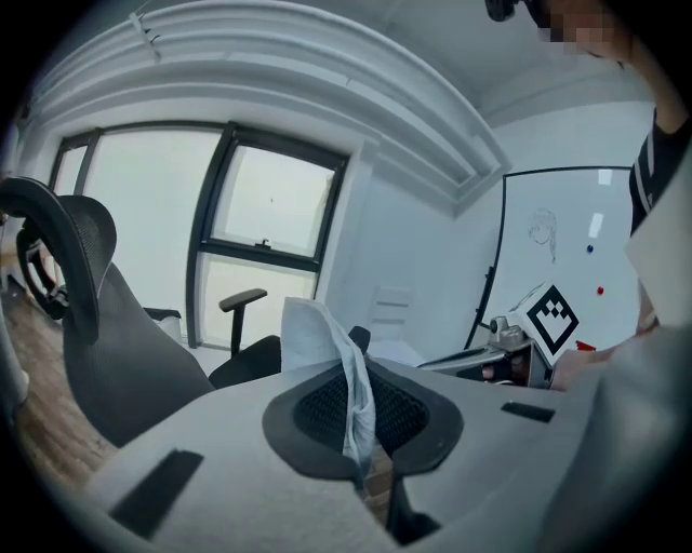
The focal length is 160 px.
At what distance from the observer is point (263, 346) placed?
740 millimetres

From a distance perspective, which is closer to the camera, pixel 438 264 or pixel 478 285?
pixel 478 285

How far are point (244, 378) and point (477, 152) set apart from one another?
6.331 feet

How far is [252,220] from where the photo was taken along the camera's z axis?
3.286ft

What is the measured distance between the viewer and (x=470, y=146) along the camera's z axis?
81.9 centimetres

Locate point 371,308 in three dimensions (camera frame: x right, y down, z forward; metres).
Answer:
(0.142, 0.223, 1.118)

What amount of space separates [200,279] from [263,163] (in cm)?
92.5

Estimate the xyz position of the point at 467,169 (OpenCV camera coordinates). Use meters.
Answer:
(0.996, -0.922, 1.069)

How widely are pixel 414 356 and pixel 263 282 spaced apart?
47.37 inches

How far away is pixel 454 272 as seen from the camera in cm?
126.0

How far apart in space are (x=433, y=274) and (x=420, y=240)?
0.325m

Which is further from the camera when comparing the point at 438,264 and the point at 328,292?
the point at 438,264

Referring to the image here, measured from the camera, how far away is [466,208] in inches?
46.76

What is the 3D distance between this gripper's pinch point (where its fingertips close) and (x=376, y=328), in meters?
1.124

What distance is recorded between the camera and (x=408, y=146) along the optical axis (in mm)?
1003

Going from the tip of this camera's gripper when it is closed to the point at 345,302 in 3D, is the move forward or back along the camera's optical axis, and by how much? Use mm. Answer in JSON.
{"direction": "forward", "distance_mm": 932}

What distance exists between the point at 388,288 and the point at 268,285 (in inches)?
34.27

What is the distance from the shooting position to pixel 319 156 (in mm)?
1020

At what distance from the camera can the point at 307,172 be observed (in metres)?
1.062

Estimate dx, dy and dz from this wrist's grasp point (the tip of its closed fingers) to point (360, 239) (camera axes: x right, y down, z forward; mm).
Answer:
(52, -287, 895)

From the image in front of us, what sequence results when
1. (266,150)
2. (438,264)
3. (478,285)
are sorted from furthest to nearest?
(438,264), (478,285), (266,150)

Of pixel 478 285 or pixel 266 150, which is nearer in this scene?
pixel 266 150

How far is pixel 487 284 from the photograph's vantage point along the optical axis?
73.3 cm

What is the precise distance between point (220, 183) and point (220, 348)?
4.031 feet

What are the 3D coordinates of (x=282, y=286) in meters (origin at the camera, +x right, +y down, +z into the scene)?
(-0.507, 0.077, 1.157)

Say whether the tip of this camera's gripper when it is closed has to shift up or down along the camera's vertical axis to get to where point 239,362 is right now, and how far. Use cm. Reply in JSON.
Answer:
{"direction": "down", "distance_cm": 32.8}

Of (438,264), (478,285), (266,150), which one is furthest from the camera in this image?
(438,264)
